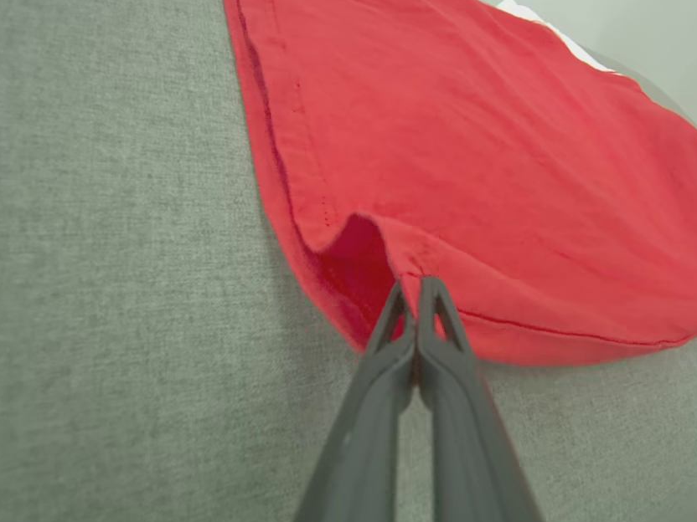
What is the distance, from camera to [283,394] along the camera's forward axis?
0.404 feet

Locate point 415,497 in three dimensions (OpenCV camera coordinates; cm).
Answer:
(2.0, 7.3, 12.0)

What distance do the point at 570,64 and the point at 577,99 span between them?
55 mm

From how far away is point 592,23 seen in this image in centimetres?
62.8

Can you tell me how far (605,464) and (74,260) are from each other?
0.679 ft

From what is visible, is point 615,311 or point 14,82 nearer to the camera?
point 14,82

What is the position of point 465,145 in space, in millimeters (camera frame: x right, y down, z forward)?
(63, -62, 214)

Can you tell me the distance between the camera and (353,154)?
7.30 inches

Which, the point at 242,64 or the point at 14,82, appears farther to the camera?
the point at 242,64

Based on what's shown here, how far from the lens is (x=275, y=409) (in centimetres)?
12.1

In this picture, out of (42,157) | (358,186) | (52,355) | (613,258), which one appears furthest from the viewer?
(613,258)

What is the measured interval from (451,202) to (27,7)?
179 millimetres

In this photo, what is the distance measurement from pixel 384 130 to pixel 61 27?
0.129m

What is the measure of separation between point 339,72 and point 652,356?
0.739 ft

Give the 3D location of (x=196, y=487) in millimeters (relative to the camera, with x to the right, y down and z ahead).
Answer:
(-38, 57, 106)

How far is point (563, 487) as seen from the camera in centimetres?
14.3

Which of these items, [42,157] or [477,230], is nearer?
[42,157]

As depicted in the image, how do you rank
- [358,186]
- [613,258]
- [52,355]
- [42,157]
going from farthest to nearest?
[613,258] → [358,186] → [42,157] → [52,355]

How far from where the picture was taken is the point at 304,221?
0.152m

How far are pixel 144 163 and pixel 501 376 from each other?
5.85 inches

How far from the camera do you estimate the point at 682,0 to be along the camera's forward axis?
62.1 cm

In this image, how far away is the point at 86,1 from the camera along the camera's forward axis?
0.568 feet

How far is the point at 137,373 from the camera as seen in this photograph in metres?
0.114
